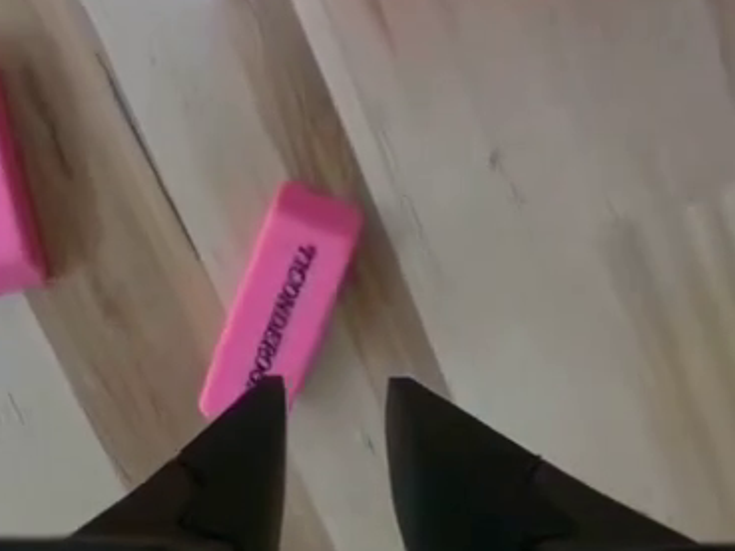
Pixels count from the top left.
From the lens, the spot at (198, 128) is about 0.15m away.
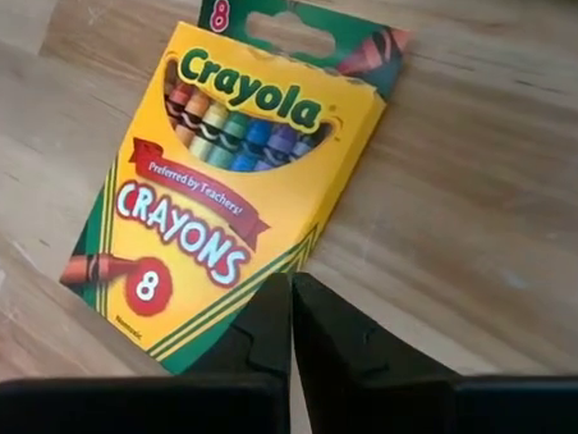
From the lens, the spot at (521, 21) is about 0.11m away.
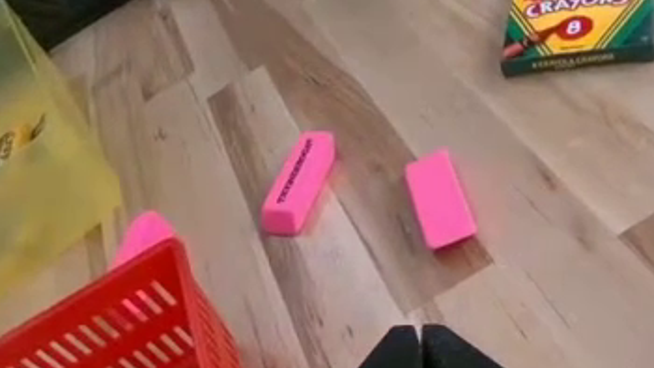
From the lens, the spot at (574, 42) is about 0.29m away.
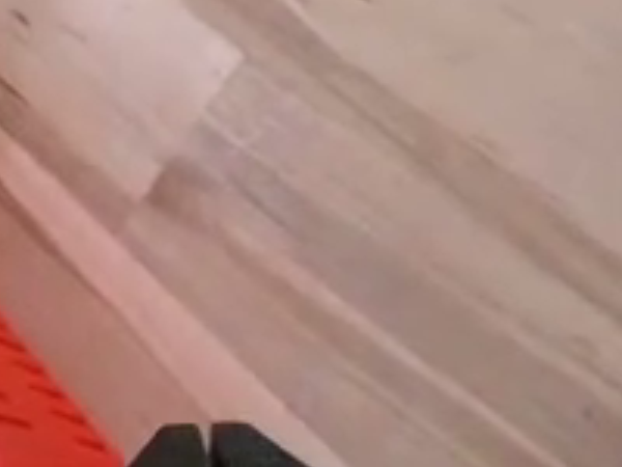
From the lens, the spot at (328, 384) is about 0.17m away.
